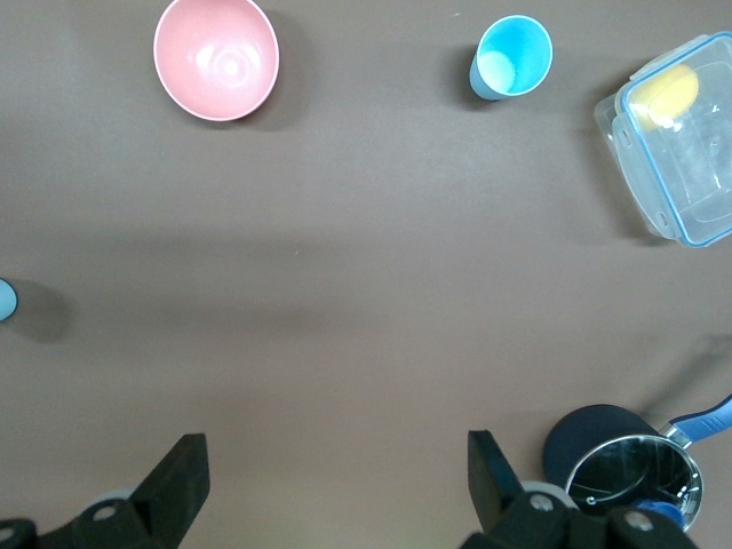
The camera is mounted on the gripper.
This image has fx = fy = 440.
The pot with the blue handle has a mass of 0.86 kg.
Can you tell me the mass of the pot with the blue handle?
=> The pot with the blue handle has a mass of 0.86 kg.
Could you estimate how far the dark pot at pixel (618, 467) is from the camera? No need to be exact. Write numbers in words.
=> Five hundred eighty millimetres.
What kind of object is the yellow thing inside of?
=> Container
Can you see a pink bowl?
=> Yes, there is a pink bowl in view.
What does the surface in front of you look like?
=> It is a plain, smooth, grey-brown surface.
